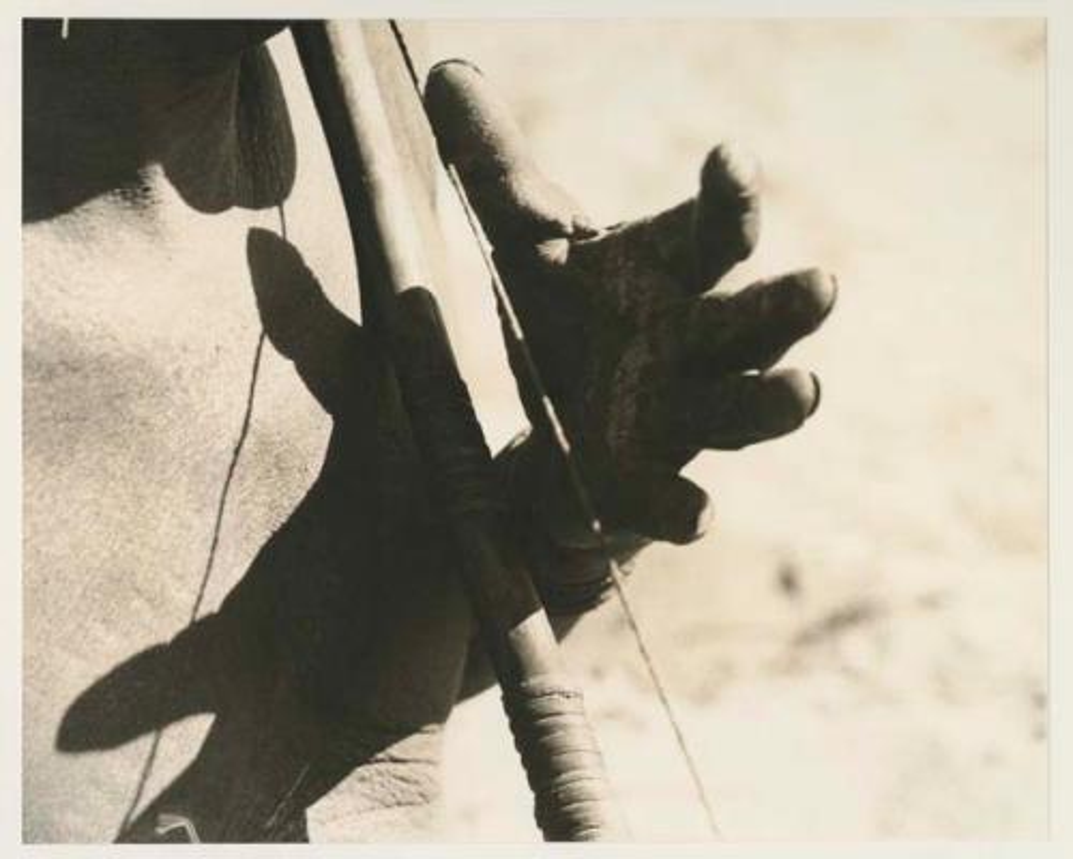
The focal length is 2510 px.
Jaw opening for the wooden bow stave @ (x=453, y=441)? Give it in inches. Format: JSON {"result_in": 0.9}
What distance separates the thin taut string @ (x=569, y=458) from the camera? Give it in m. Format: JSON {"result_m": 0.894}
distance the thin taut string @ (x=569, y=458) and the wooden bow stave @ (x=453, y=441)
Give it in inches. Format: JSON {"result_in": 1.8}
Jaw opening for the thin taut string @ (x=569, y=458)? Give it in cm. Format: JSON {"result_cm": 0.3}
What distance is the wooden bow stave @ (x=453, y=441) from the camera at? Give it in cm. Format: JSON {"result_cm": 91.4}
